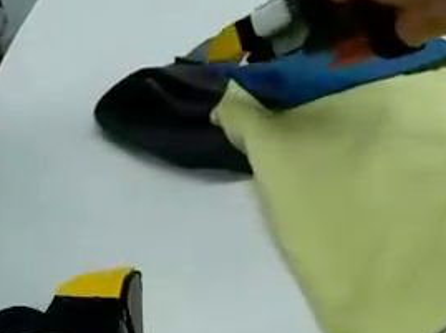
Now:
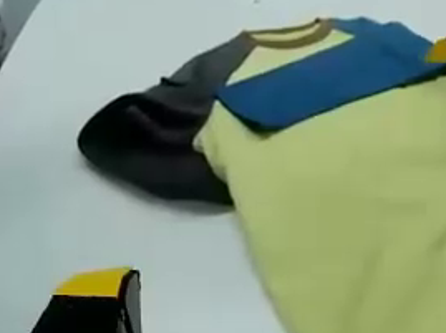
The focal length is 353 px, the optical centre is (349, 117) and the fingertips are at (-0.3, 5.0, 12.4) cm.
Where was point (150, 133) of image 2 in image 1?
[167, 105]
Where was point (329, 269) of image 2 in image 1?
[343, 234]
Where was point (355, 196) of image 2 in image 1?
[366, 169]
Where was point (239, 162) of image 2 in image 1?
[255, 135]
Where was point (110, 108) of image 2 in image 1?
[127, 81]
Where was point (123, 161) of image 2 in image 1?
[140, 132]
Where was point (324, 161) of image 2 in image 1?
[336, 137]
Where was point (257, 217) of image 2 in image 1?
[275, 187]
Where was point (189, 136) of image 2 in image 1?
[206, 110]
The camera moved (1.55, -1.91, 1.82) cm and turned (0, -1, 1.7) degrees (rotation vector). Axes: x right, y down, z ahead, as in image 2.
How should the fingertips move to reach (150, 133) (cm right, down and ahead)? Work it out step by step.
Match in image 1: (167, 105)
Lens distortion: too large to triangulate
Depth ≈ 27.5 cm
Right of the camera ≈ -17.5 cm
Down from the camera ≈ 1.4 cm
From the fingertips = (right, down, depth) - fingertips = (-17.5, 1.4, 27.5) - (-0.3, 5.0, 12.4) = (-17.2, -3.6, 15.1) cm
Between the fingers? no
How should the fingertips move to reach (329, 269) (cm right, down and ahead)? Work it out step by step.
Match in image 1: (343, 234)
Lens distortion: too large to triangulate
Depth ≈ 21.8 cm
Right of the camera ≈ -1.3 cm
Down from the camera ≈ 10.1 cm
From the fingertips = (right, down, depth) - fingertips = (-1.3, 10.1, 21.8) - (-0.3, 5.0, 12.4) = (-1.0, 5.1, 9.4) cm
Between the fingers? no
